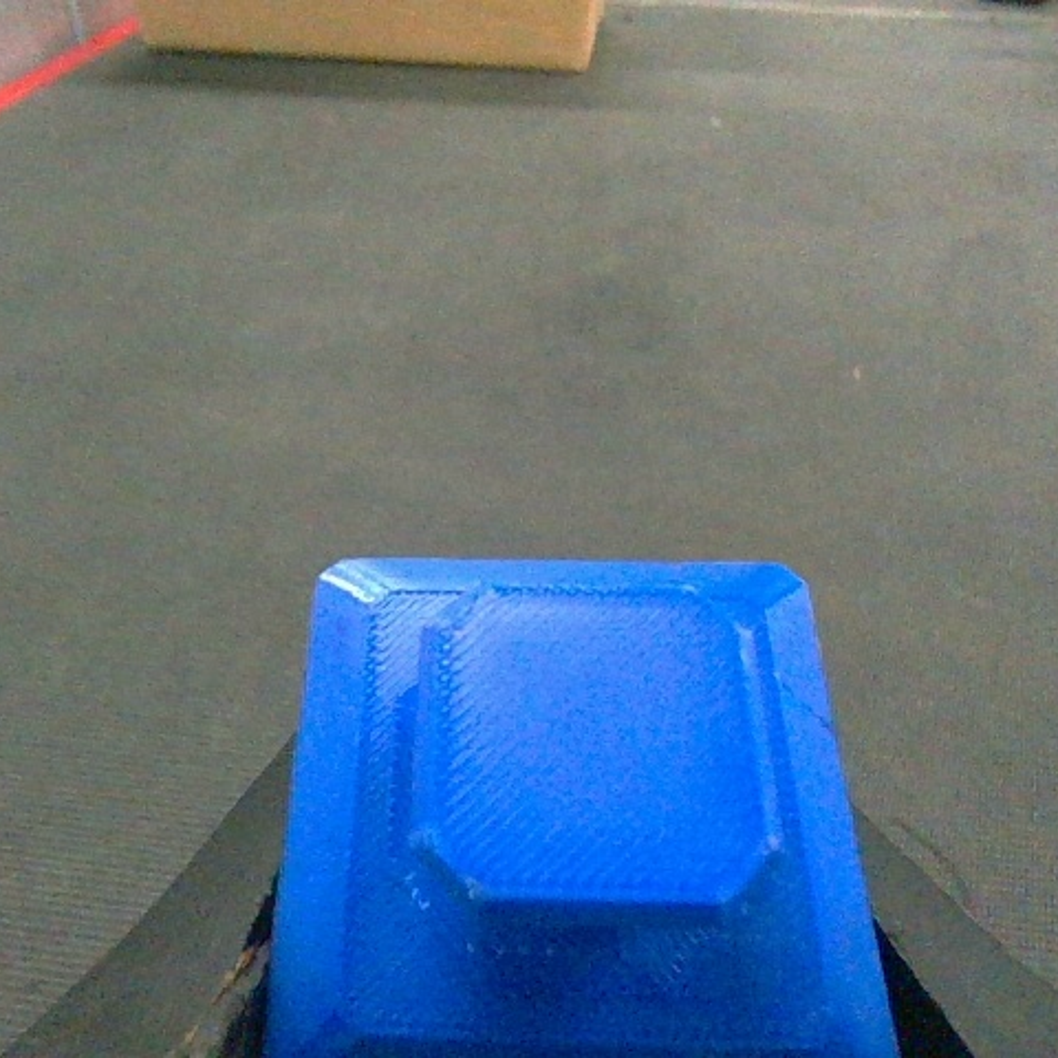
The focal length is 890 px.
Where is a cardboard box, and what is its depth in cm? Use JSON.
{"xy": [532, 34], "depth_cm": 84.8}
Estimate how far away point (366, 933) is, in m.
0.061
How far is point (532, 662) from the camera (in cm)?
6.8
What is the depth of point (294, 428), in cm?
41.2
